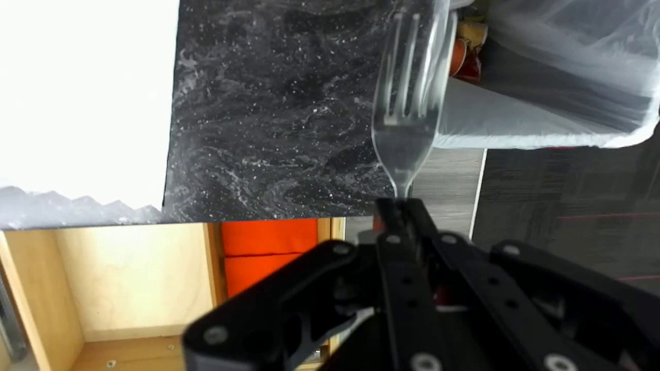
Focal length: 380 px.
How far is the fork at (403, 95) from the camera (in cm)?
17.3
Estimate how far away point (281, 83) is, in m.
0.317
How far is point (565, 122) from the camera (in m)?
0.589
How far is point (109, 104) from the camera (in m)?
0.302
